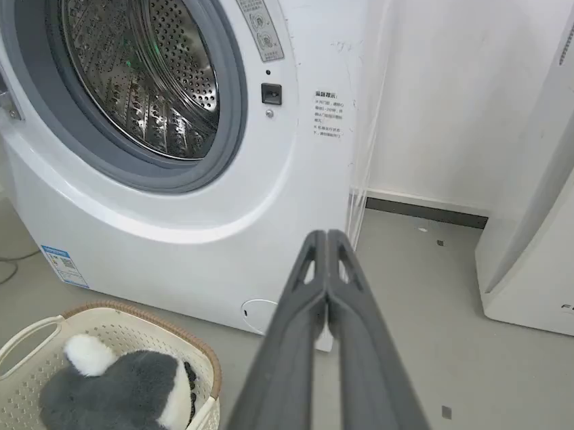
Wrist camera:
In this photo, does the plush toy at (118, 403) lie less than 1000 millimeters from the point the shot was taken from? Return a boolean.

True

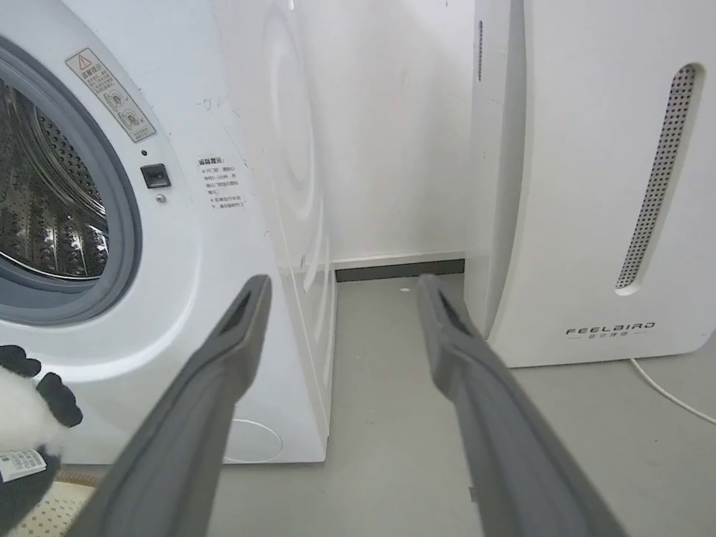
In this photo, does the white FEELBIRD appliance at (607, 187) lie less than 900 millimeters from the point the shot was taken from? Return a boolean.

True

